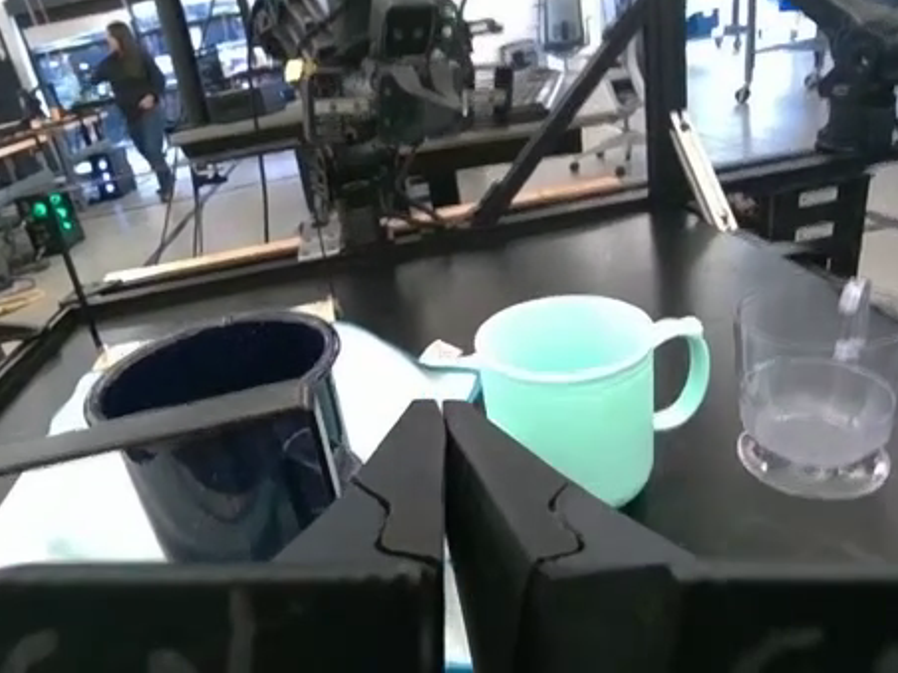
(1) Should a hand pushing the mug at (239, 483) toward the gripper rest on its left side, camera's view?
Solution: yes
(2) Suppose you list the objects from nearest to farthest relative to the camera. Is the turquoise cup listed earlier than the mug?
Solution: no
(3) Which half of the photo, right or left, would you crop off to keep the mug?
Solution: right
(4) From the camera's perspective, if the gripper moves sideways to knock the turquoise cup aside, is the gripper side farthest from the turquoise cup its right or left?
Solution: left
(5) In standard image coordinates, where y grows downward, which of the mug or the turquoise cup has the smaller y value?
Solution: the turquoise cup
